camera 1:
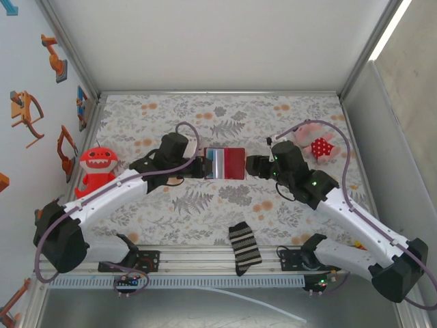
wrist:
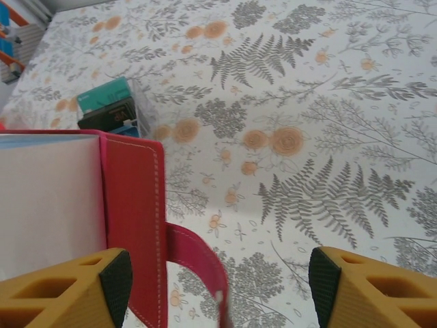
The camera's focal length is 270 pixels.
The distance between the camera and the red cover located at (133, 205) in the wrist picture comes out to 5.6 inches.
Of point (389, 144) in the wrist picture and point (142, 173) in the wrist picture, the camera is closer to point (142, 173) in the wrist picture.
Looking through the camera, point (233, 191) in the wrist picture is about 13.1 inches away.
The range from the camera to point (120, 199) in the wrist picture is 6.0 inches.
